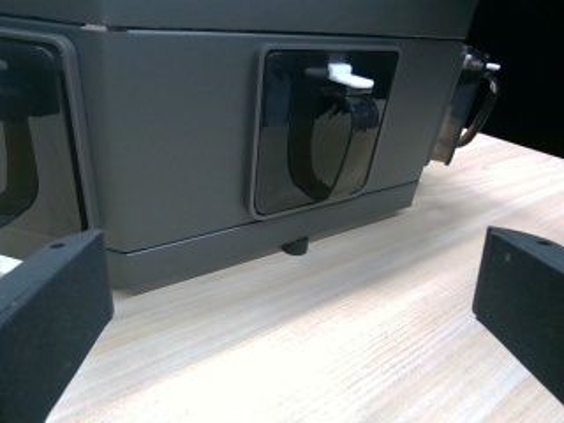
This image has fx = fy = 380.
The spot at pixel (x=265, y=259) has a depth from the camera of 21.6 cm.
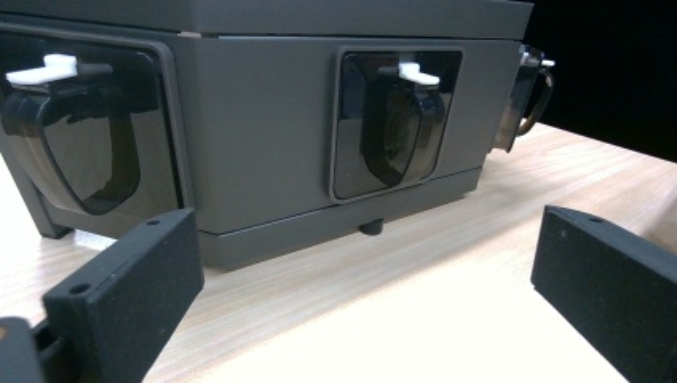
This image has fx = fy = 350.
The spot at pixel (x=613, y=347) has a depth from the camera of 7.2 cm.
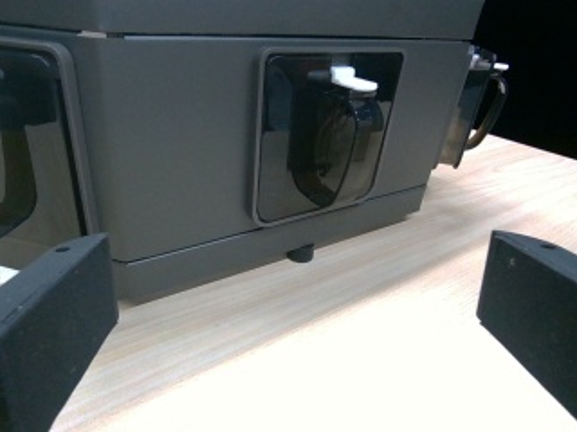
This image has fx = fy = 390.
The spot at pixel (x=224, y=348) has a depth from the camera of 16.3 cm.
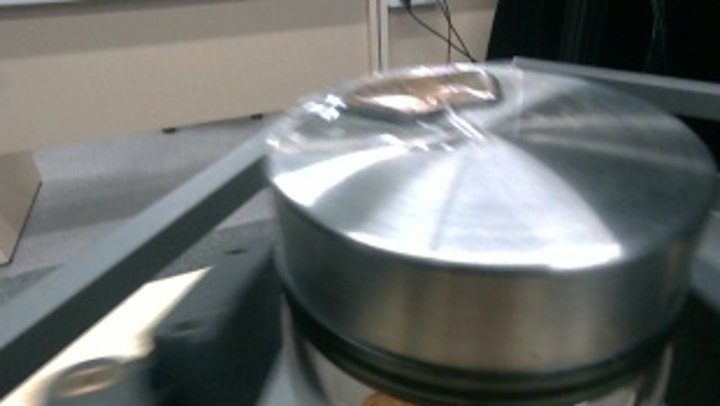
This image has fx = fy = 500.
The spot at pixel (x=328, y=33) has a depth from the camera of 200.6 cm.
